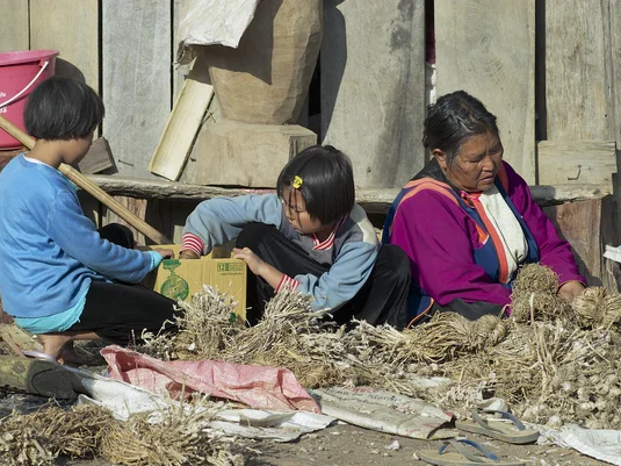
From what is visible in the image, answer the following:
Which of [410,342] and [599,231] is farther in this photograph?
[599,231]

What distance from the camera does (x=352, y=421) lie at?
735cm

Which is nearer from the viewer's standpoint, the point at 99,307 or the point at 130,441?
the point at 130,441

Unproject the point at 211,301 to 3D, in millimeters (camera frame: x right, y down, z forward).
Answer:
(-380, 264, 8295)

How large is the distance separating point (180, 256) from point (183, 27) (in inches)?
64.4

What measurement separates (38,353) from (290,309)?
101cm

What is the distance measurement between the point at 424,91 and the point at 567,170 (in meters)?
0.85

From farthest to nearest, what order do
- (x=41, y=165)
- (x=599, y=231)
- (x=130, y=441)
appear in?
(x=599, y=231) > (x=41, y=165) > (x=130, y=441)

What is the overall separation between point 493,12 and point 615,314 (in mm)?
2702

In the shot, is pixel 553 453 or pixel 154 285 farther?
pixel 154 285

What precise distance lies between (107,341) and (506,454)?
2546 millimetres

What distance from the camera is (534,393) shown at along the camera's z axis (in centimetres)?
774

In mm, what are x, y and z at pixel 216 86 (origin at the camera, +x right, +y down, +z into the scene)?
(-457, -711, 10474)

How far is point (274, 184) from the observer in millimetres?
10304

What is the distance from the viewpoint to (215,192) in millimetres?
10412

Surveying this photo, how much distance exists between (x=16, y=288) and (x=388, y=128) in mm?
2989

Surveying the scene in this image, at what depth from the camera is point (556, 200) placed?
34.3 feet

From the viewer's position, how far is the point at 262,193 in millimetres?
10257

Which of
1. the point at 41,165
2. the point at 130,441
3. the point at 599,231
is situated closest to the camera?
the point at 130,441

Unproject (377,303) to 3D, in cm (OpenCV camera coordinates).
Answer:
(28, 30, 903)

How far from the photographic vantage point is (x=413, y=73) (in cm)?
1093

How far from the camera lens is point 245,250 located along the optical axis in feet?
29.1

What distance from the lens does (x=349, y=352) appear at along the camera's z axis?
8.54m
